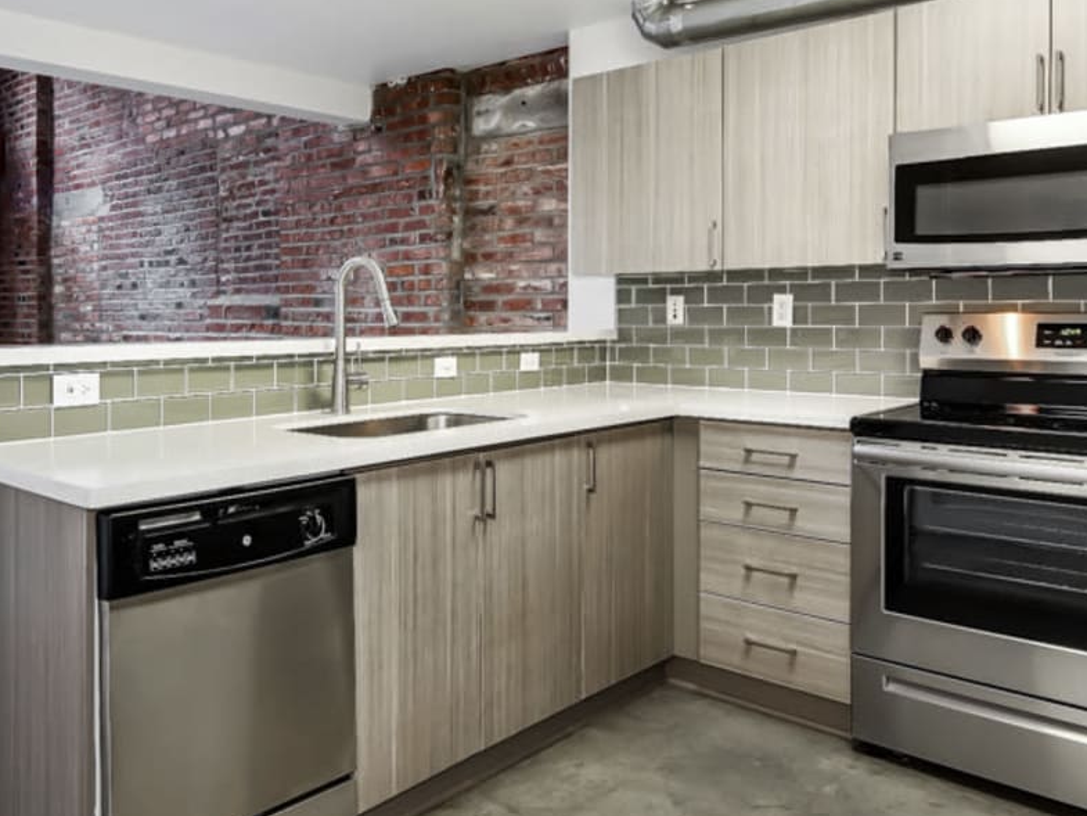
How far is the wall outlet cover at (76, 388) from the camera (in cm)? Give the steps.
Endpoints: (51, 390), (100, 390)
Physical size ~ 11.3 cm
Size in the image = 100 - 51 = 49 px
Focal length ~ 960 px
Distance = focal length * physical size / size in the image = 960 * 11.3 / 49 = 221.4 cm
